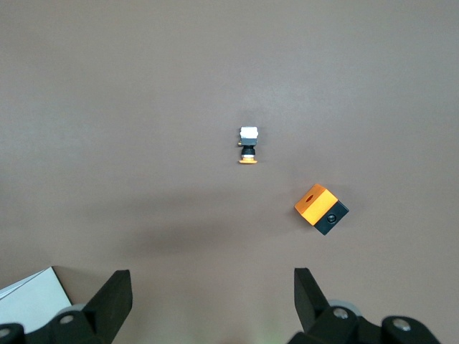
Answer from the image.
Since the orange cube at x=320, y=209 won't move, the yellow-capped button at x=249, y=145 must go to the right in the image to meet it.
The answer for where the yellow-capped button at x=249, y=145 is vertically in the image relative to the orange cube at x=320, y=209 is up.
